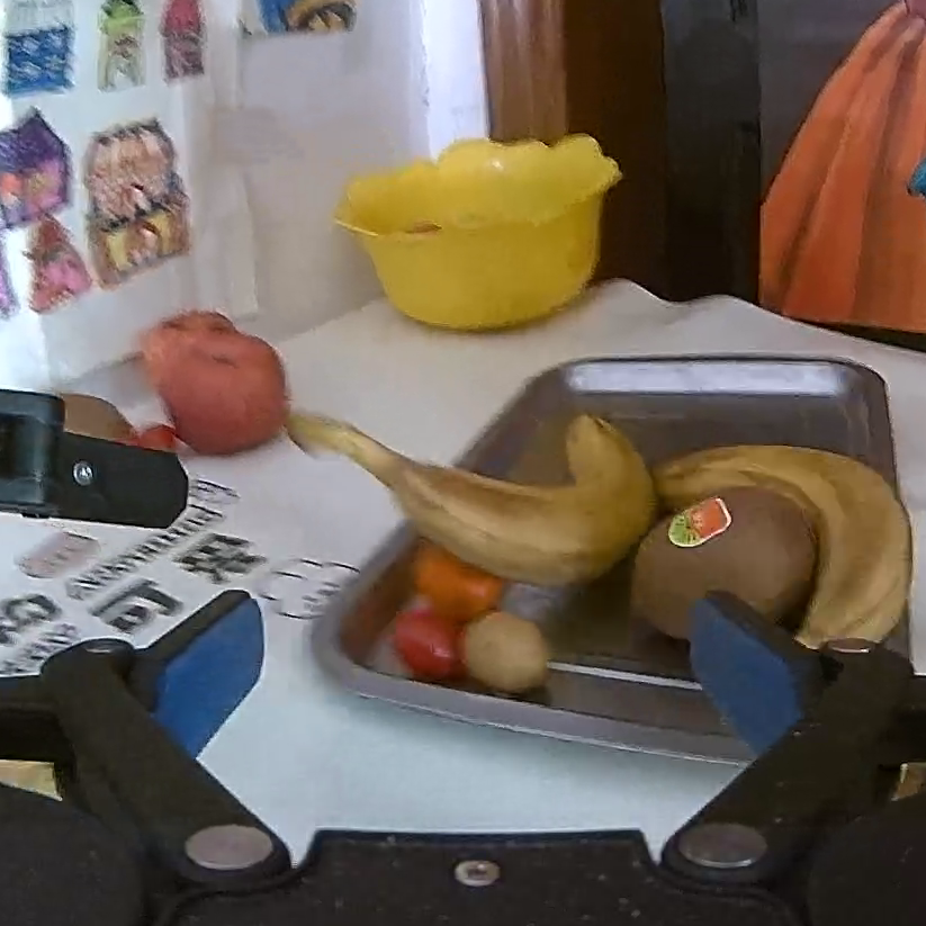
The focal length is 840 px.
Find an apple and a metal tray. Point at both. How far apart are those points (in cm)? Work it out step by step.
Apple: pixel (222, 381), depth ≈ 44.3 cm
Metal tray: pixel (706, 376), depth ≈ 47.6 cm
Gap across the image ≈ 27.1 cm
Depth gap = 47.6 − 44.3 = 3.3 cm
Distance = √(gap across the image² + depth gap²) = √(27.1² + 3.3²) = 27.3 cm
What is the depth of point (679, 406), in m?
0.461
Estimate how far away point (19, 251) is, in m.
0.450
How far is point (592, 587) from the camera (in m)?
0.320
